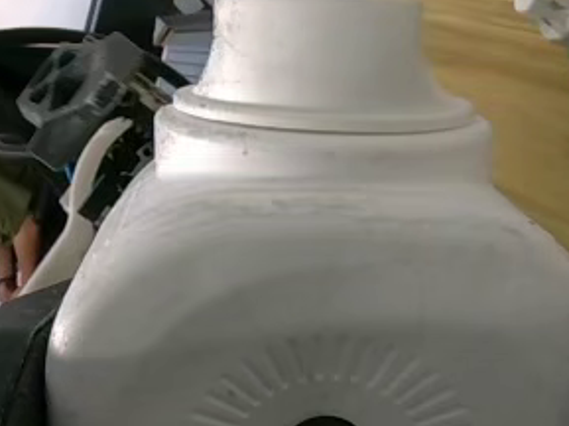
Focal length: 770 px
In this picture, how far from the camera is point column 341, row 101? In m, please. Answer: About 0.076 meters.
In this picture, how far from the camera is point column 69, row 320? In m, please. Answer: About 0.072 meters.
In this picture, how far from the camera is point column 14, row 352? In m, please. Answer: About 0.073 meters.
